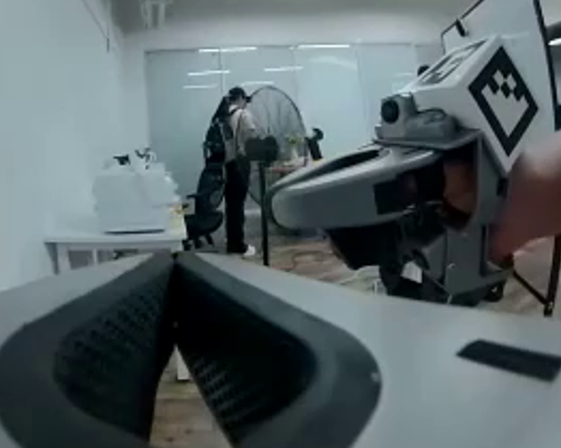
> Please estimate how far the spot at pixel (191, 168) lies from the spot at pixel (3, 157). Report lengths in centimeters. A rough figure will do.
304 centimeters
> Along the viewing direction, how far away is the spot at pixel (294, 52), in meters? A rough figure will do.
3.88 meters
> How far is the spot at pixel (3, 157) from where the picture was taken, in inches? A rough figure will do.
29 inches
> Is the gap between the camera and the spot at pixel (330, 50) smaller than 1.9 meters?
Nope
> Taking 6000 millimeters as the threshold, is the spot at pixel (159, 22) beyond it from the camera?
Nope
